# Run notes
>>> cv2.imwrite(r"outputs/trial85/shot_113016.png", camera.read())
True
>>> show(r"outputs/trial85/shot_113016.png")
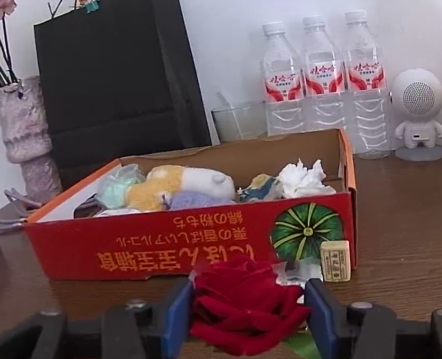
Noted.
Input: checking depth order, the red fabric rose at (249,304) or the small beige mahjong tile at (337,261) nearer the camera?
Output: The red fabric rose
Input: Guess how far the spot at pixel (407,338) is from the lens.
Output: Around 0.081 meters
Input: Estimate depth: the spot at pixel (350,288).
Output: Around 0.281 meters
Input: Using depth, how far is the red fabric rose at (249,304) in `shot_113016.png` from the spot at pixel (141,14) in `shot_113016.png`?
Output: Around 0.501 meters
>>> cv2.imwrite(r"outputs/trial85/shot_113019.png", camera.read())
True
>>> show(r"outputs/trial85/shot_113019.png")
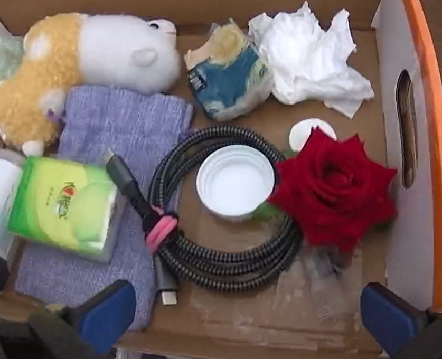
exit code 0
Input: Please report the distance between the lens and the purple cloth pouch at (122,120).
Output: Around 0.235 meters
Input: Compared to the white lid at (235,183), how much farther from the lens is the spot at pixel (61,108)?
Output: Around 0.033 meters
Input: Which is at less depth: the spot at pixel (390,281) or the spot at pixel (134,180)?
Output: The spot at pixel (390,281)
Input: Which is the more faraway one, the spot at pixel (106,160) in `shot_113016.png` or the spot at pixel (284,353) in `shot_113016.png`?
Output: The spot at pixel (106,160) in `shot_113016.png`
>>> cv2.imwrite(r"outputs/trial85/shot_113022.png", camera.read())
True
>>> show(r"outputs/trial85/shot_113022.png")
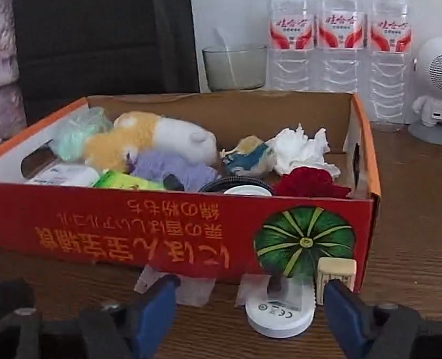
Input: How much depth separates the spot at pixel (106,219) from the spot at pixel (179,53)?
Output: Around 0.255 meters
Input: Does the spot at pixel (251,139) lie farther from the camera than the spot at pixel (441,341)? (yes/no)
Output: Yes
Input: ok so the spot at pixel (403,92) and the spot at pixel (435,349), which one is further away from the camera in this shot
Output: The spot at pixel (403,92)
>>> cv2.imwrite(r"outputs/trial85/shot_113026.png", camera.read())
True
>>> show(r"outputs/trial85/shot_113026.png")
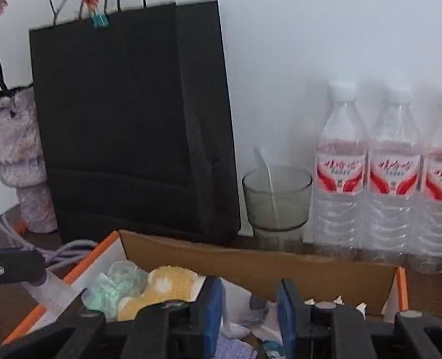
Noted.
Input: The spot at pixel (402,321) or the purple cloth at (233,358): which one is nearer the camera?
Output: The spot at pixel (402,321)
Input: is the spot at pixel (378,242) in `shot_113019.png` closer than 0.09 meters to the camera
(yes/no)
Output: No
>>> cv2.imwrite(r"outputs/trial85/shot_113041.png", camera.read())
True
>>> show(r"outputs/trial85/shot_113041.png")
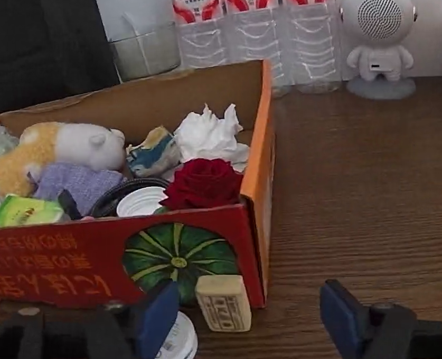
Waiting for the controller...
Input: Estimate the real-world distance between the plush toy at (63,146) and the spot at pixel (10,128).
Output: Around 0.135 meters
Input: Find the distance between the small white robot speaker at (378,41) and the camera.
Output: Around 0.379 meters
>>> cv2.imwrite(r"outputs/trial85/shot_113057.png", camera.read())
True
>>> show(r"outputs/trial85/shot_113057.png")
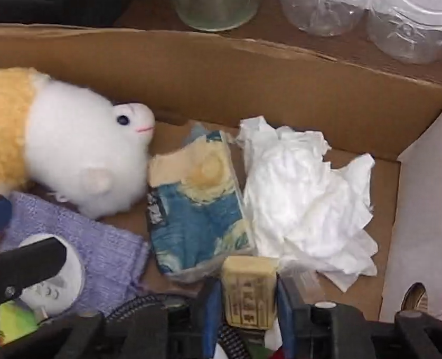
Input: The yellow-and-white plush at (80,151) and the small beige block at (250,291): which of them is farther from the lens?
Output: The yellow-and-white plush
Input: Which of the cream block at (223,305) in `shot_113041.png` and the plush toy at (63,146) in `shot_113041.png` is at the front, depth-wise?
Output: The cream block
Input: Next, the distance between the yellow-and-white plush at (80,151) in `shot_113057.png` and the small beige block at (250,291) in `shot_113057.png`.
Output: Around 0.103 meters
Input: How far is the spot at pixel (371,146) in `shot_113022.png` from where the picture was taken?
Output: Around 0.262 meters
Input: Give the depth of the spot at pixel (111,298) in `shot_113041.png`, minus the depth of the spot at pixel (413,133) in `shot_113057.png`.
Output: 0.037 meters
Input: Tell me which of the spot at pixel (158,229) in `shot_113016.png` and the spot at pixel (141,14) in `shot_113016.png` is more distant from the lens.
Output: The spot at pixel (141,14) in `shot_113016.png`
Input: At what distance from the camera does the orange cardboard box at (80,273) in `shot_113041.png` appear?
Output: Around 0.201 meters
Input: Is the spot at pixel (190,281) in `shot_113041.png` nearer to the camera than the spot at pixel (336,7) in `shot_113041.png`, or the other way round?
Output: The spot at pixel (190,281) in `shot_113041.png`
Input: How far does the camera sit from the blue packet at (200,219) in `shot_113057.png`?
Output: Around 0.180 meters
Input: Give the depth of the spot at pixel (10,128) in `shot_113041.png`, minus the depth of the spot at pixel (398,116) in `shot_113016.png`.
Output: -0.116 meters
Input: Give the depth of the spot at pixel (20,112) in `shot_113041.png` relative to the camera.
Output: Around 0.408 meters
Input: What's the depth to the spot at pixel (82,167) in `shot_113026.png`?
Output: Around 0.503 meters
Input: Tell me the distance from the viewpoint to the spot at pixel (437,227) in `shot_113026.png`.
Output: Around 0.401 meters
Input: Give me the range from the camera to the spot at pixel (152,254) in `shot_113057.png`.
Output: Around 0.194 meters
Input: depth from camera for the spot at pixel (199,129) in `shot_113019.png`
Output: Around 0.243 meters
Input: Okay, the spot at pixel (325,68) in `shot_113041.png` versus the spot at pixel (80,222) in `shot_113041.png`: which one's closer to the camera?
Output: The spot at pixel (80,222) in `shot_113041.png`
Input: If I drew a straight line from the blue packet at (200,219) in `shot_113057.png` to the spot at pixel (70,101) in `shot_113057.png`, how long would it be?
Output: Around 0.088 meters
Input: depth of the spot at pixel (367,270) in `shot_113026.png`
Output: Around 0.365 meters
